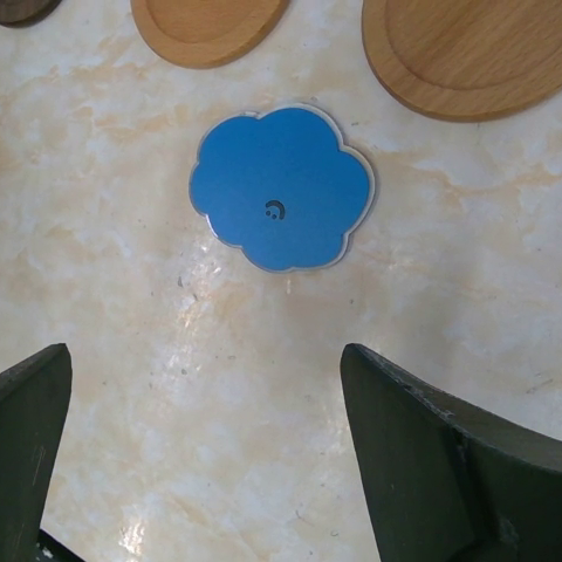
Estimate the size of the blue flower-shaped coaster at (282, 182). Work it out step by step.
Physical size ~ 7.1 cm
Edge pixels: (238, 247), (328, 117)
Apparent size = sqrt((328 - 238)**2 + (247 - 117)**2) = 158 px
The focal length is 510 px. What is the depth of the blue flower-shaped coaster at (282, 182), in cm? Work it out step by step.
Distance = focal length * physical size / apparent size = 510 * 7.1 / 158 = 22.9 cm
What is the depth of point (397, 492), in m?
0.105
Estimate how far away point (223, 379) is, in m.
0.251
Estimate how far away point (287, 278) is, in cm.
23.4
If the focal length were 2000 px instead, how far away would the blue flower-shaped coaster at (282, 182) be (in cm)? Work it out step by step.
Distance = focal length * physical size / apparent size = 2000 * 7.1 / 158 = 89.9 cm
